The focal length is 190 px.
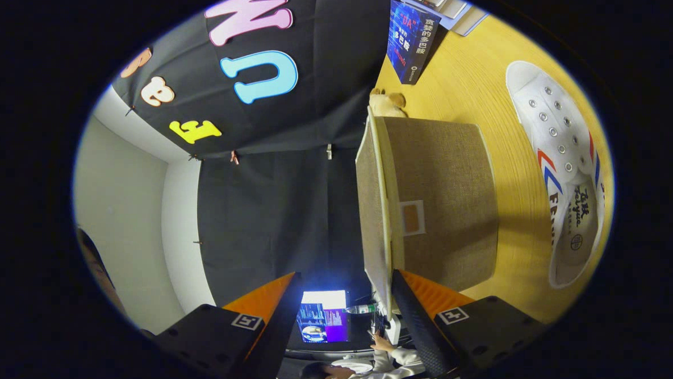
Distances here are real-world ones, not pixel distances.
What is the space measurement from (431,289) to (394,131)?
0.18m

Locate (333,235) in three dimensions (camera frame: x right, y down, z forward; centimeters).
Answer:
(-2.0, 32.5, 112.0)

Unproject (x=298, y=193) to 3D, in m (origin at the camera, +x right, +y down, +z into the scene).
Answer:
(-0.246, 0.028, 1.188)

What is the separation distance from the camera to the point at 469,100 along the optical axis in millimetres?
213

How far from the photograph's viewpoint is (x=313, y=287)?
3.412 feet

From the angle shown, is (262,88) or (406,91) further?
(262,88)

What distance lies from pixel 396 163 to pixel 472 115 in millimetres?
194

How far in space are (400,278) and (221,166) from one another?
1.50 m

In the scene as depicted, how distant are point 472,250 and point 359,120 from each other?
1.04 metres

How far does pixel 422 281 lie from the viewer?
109 millimetres

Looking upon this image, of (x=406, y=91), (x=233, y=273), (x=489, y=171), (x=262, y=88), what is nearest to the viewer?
(x=489, y=171)

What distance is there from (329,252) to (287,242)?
0.28 m

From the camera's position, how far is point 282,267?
1075mm

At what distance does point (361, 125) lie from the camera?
42.75 inches

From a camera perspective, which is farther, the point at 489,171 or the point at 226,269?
the point at 226,269

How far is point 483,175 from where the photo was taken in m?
0.19

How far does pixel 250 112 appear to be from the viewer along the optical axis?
0.87 m

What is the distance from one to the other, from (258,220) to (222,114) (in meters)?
0.80

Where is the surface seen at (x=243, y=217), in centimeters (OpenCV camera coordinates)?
(-64.5, 21.6, 116.1)

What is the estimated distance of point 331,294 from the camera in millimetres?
958

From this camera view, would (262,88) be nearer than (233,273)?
Yes

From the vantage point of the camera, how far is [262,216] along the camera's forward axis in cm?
116.0

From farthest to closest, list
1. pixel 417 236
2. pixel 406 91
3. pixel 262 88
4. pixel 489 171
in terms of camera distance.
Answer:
pixel 262 88
pixel 406 91
pixel 489 171
pixel 417 236
